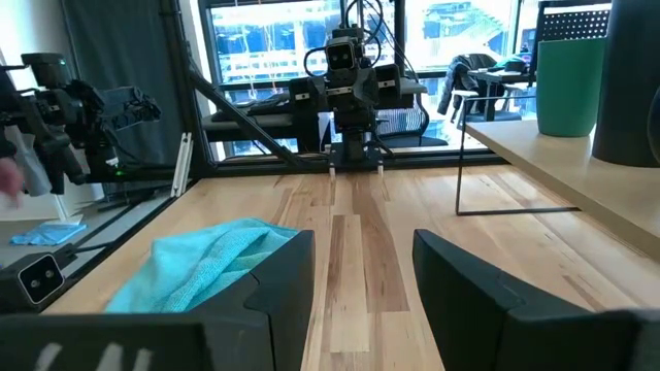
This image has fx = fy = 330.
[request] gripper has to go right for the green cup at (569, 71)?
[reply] yes
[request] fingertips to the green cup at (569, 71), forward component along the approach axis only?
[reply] about 10.8 inches
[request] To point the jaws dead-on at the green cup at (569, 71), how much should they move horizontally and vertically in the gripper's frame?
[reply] right: 9.2 inches, up: 1.8 inches
